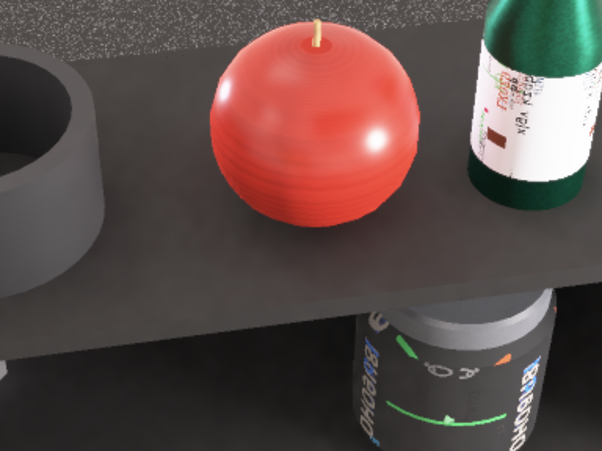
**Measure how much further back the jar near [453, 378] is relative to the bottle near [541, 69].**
3.3 inches

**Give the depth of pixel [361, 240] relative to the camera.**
20.4 inches

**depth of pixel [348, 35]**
19.6 inches

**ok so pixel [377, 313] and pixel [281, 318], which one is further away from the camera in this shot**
Pixel [377, 313]

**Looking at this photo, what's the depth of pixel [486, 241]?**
20.4 inches

